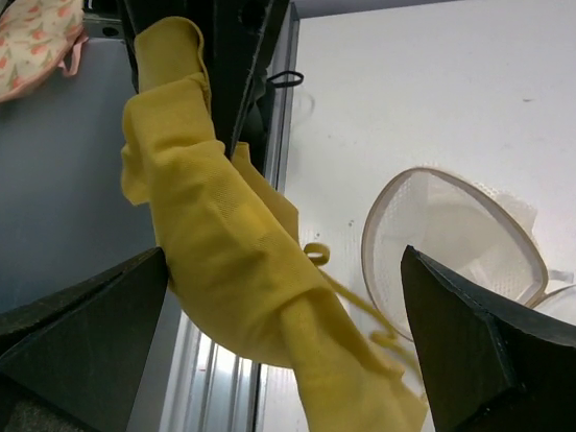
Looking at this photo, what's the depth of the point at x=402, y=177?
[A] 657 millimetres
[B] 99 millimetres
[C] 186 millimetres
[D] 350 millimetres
[D] 350 millimetres

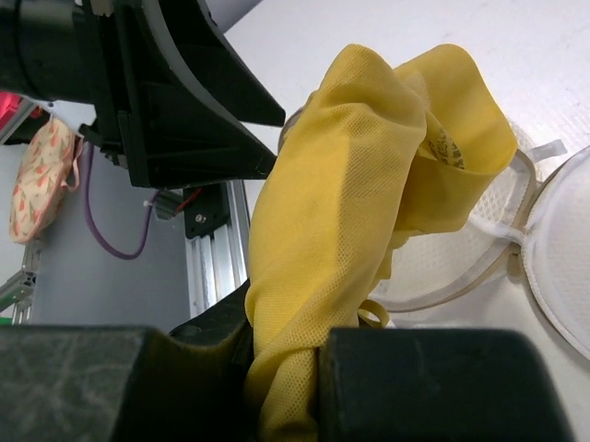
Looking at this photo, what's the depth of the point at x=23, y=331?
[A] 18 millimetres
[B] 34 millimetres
[B] 34 millimetres

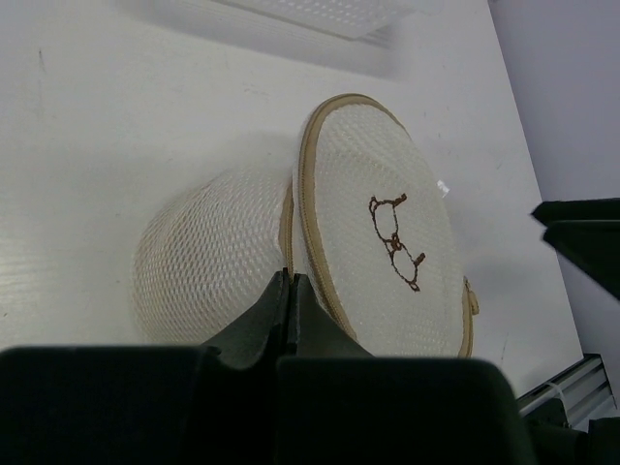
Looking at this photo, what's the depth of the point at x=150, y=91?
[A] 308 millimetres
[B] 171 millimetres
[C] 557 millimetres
[A] 308 millimetres

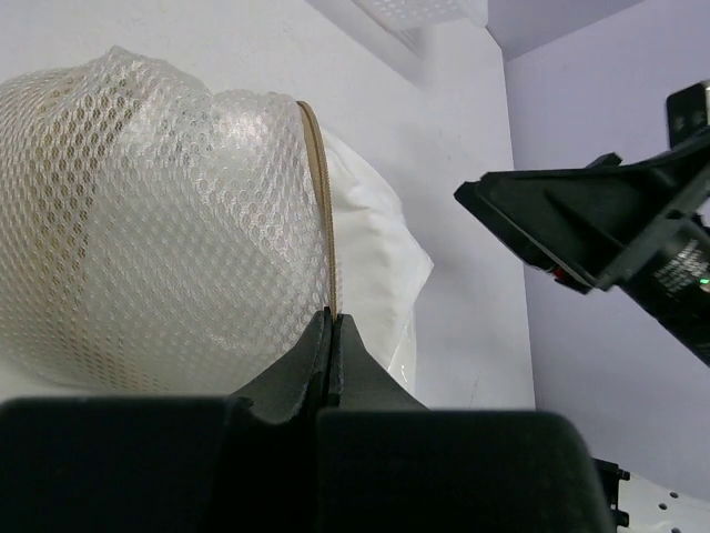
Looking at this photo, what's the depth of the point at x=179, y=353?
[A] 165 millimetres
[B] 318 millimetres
[A] 165 millimetres

